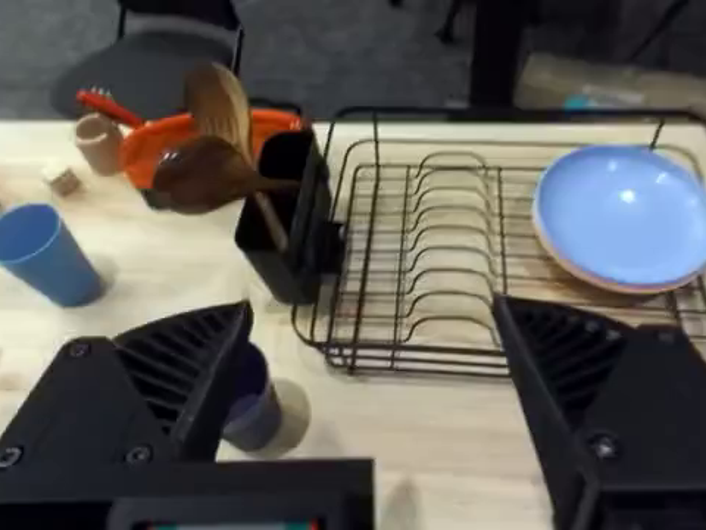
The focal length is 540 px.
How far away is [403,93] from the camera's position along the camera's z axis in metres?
2.11

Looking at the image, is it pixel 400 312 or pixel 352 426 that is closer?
pixel 352 426

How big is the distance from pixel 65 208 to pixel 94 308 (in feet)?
0.57

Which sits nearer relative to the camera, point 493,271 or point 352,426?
point 352,426

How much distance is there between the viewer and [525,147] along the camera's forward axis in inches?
26.61

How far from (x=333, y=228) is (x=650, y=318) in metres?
0.33

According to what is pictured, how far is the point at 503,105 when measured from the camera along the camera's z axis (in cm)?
181.6

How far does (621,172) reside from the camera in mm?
578

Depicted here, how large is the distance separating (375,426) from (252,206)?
0.23 metres

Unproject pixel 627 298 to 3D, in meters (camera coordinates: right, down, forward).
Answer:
(0.277, 0.033, 0.538)

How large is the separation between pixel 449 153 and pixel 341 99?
1.55 metres

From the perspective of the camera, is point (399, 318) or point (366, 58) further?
point (366, 58)

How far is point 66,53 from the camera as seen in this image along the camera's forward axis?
2.50 m

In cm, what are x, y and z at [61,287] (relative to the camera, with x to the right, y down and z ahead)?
(-30.6, 2.4, 57.1)

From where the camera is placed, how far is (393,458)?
48.0cm

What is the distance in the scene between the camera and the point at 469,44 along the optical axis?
2.25 m

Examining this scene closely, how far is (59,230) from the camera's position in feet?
1.76
